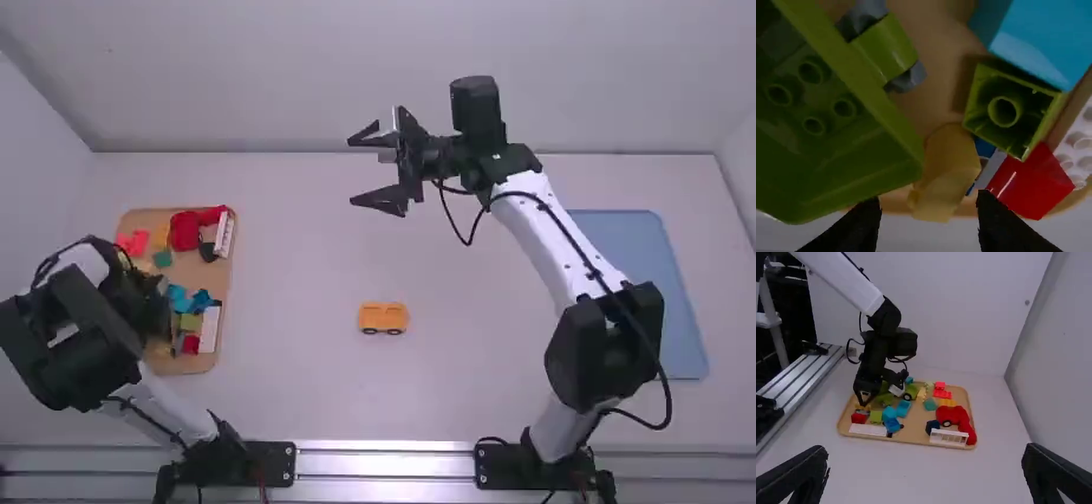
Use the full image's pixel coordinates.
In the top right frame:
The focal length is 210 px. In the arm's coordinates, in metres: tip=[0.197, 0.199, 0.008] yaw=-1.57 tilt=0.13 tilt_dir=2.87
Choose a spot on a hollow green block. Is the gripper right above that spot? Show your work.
Hollow green block: pixel (1008, 112)
Going straight down, the gripper lands at: (929, 195)
Offset right in the image ≈ 0.033 m
Offset up in the image ≈ 0.039 m
Image right, in the arm's axes = (cos(yaw), sin(yaw)) = (cos(-1.57), sin(-1.57)) = (0.001, -1.000)
Image up, in the arm's axes = (-sin(yaw), cos(yaw)) = (1.000, 0.001)
Move = offset right × image right + offset up × image up = 0.033 × (0.001, -1.000) + 0.039 × (1.000, 0.001) = (0.039, -0.033) m
Goal = tip + move = (0.197, 0.199) + (0.039, -0.033) = (0.236, 0.166) m
Distance to move = √(0.039² + (-0.033)²) = 0.051 m
Lined up (within 0.02 m)? 0.051 ≥ 0.02, so no
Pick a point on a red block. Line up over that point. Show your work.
Red block: pixel (1035, 180)
Going straight down, the gripper lands at: (929, 195)
Offset right in the image ≈ 0.053 m
Offset up in the image ≈ 0.002 m
Image right, in the arm's axes = (cos(yaw), sin(yaw)) = (cos(-1.57), sin(-1.57)) = (0.001, -1.000)
Image up, in the arm's axes = (-sin(yaw), cos(yaw)) = (1.000, 0.001)
Move = offset right × image right + offset up × image up = 0.053 × (0.001, -1.000) + 0.002 × (1.000, 0.001) = (0.002, -0.053) m
Goal = tip + move = (0.197, 0.199) + (0.002, -0.053) = (0.199, 0.146) m
Distance to move = √(0.002² + (-0.053)²) = 0.053 m
Lined up before moving (within 0.02 m)? 0.053 ≥ 0.02, so no
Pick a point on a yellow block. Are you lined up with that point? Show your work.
Yellow block: pixel (946, 171)
Going straight down, the gripper lands at: (929, 195)
Offset right in the image ≈ 0.007 m
Offset up in the image ≈ 0.016 m
Image right, in the arm's axes = (cos(yaw), sin(yaw)) = (cos(-1.57), sin(-1.57)) = (0.001, -1.000)
Image up, in the arm's axes = (-sin(yaw), cos(yaw)) = (1.000, 0.001)
Move = offset right × image right + offset up × image up = 0.007 × (0.001, -1.000) + 0.016 × (1.000, 0.001) = (0.016, -0.007) m
Goal = tip + move = (0.197, 0.199) + (0.016, -0.007) = (0.213, 0.192) m
Distance to move = √(0.016² + (-0.007)²) = 0.017 m
Lined up (within 0.02 m)? 0.017 < 0.02, so yes
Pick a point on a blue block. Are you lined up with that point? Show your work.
Blue block: pixel (1042, 45)
Going straight down, the gripper lands at: (929, 195)
Offset right in the image ≈ 0.032 m
Offset up in the image ≈ 0.069 m
Image right, in the arm's axes = (cos(yaw), sin(yaw)) = (cos(-1.57), sin(-1.57)) = (0.001, -1.000)
Image up, in the arm's axes = (-sin(yaw), cos(yaw)) = (1.000, 0.001)
Move = offset right × image right + offset up × image up = 0.032 × (0.001, -1.000) + 0.069 × (1.000, 0.001) = (0.069, -0.032) m
Goal = tip + move = (0.197, 0.199) + (0.069, -0.032) = (0.266, 0.167) m
Distance to move = √(0.069² + (-0.032)²) = 0.076 m
Lined up (within 0.02 m)? 0.076 ≥ 0.02, so no
